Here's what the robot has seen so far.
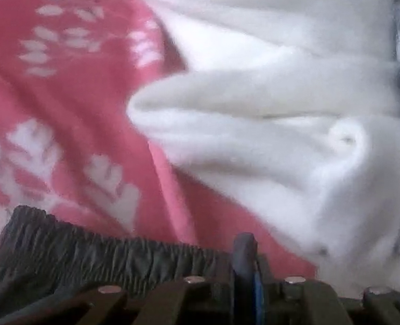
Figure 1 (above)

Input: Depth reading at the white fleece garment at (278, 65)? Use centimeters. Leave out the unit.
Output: 23.7
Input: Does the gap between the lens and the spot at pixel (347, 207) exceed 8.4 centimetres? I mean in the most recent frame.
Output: yes
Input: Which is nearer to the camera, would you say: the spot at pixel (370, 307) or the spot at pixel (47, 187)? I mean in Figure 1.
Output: spot at pixel (370, 307)
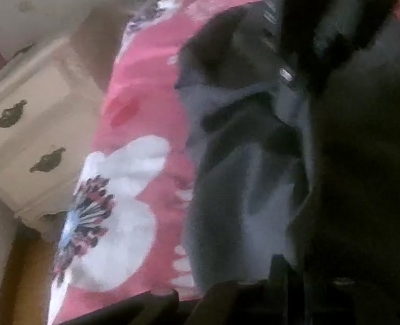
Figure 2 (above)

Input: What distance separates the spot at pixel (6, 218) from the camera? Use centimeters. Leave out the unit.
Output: 138.0
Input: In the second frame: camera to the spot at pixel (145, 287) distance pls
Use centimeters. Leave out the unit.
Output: 25.4
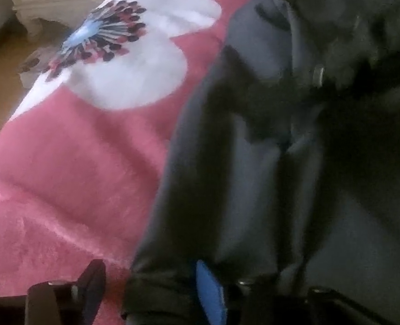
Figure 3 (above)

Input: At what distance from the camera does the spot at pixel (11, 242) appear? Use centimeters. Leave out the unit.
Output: 16.7
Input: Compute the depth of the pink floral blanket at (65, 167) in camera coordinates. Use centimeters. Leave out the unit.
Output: 19.6
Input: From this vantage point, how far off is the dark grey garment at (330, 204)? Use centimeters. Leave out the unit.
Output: 17.4
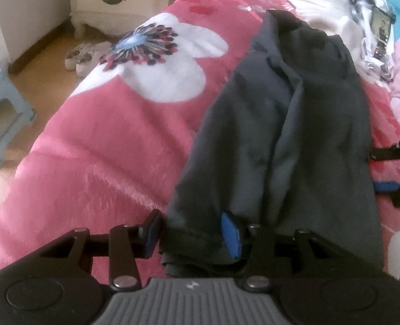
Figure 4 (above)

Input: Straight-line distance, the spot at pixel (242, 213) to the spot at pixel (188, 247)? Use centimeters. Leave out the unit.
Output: 4.5
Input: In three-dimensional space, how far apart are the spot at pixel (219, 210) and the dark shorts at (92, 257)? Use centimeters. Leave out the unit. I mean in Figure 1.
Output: 9.3
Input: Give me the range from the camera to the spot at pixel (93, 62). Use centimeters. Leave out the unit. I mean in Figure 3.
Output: 26.1
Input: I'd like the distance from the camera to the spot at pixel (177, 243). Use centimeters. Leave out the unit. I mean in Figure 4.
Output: 14.3
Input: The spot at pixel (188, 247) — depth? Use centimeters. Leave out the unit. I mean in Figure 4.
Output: 14.3
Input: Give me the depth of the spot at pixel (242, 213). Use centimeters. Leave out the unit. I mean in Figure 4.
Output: 15.5
